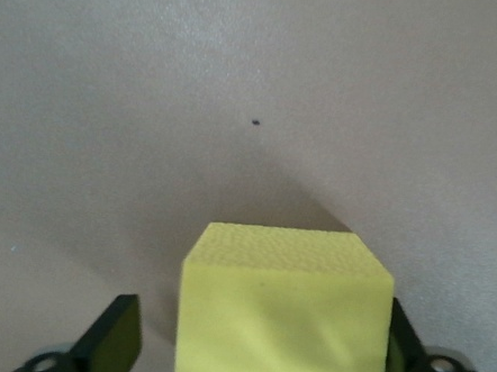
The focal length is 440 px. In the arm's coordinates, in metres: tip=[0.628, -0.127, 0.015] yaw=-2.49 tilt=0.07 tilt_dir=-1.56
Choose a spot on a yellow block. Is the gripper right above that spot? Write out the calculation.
Yellow block: pixel (281, 320)
Going straight down, the gripper lands at: (257, 327)
Gap right in the picture ≈ 0.008 m
Gap up in the picture ≈ 0.018 m
Picture right, in the arm's axes = (cos(yaw), sin(yaw)) = (cos(-2.49), sin(-2.49)) = (-0.795, -0.606)
Picture up, in the arm's axes = (-sin(yaw), cos(yaw)) = (0.606, -0.795)
Move = gap right × picture right + gap up × picture up = 0.008 × (-0.795, -0.606) + 0.018 × (0.606, -0.795) = (0.005, -0.019) m
Target = tip + move = (0.628, -0.127) + (0.005, -0.019) = (0.633, -0.146) m
Length of the move = √(0.005² + (-0.019)²) = 0.01965 m
Lined up (within 0.02 m)? 0.01965 < 0.02, so yes
